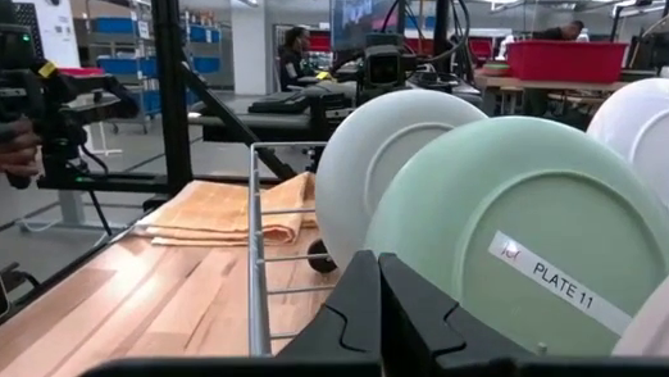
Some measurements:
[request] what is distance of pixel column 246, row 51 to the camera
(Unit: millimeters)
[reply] ~4495 mm
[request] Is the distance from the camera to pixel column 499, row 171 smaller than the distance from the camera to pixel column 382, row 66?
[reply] Yep
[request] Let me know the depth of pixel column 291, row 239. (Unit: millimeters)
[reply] ~554 mm
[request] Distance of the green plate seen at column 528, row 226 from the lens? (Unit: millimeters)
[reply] ~207 mm
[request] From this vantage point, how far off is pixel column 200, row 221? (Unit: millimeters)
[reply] ~584 mm
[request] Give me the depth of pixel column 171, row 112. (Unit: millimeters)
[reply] ~759 mm
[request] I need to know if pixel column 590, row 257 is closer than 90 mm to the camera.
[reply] Nope
